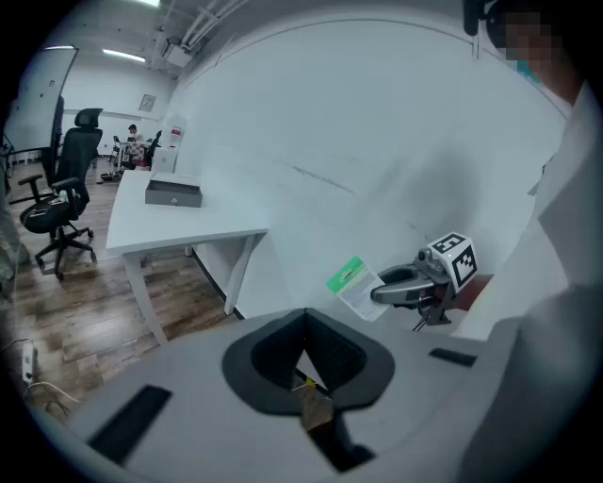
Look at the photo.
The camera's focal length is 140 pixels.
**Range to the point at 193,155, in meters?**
1.062 meters.

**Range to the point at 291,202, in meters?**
0.592 meters.

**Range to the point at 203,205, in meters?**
0.567 meters.

